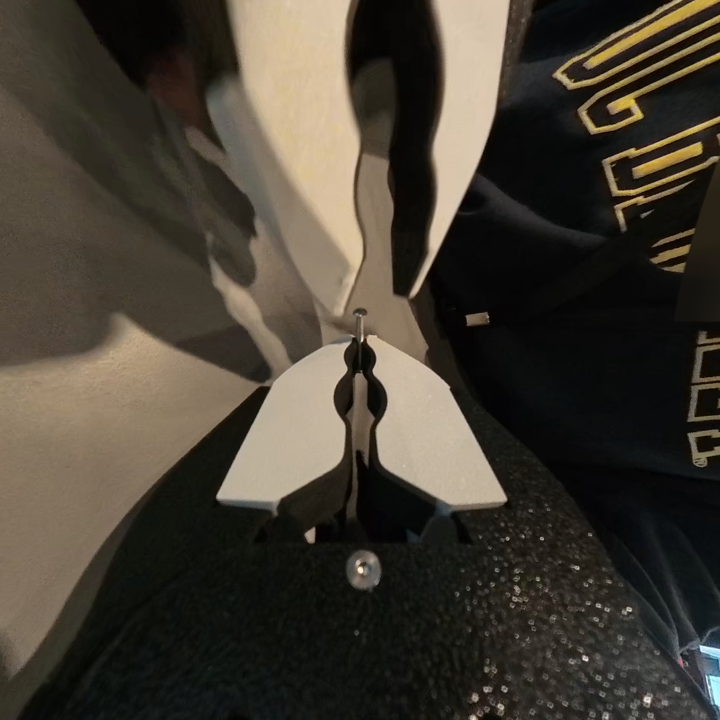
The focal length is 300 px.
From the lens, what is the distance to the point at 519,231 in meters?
0.170

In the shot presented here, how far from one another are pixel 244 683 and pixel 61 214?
111 millimetres

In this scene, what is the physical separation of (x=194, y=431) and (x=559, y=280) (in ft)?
0.614

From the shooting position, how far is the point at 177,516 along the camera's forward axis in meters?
0.061

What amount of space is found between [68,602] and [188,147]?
5.45 inches

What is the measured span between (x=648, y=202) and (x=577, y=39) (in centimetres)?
9.9

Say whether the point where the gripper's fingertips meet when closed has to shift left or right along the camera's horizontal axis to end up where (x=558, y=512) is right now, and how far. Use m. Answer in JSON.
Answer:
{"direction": "right", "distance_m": 0.040}

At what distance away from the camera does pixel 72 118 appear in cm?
8.5

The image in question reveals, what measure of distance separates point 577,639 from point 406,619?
24 mm

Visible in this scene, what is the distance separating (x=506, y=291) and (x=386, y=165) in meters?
0.122

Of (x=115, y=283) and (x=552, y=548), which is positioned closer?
(x=552, y=548)

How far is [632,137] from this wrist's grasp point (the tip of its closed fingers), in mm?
172

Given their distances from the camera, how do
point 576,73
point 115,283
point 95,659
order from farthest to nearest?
1. point 576,73
2. point 115,283
3. point 95,659

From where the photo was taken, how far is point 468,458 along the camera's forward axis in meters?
0.073

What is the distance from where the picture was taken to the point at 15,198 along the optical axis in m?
0.074

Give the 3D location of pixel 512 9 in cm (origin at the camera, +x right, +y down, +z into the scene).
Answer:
(3.7, -8.6, 7.4)

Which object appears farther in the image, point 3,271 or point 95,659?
point 3,271

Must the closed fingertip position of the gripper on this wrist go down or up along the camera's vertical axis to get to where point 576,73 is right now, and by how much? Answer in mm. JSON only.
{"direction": "up", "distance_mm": 143}

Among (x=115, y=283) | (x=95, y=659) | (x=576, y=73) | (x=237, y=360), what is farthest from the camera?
(x=576, y=73)

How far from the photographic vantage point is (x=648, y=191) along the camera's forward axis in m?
0.155

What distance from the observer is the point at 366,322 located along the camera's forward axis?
16.8cm

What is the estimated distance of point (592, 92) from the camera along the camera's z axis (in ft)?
0.515

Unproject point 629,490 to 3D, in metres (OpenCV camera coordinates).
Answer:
(0.176, 0.085, 0.197)

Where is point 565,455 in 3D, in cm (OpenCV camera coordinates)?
(14.3, 6.6, 21.0)

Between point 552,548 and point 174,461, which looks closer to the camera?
point 552,548

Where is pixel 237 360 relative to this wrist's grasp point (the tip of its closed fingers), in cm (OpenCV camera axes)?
(-4.5, 0.9, -3.5)

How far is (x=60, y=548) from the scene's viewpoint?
0.070 metres
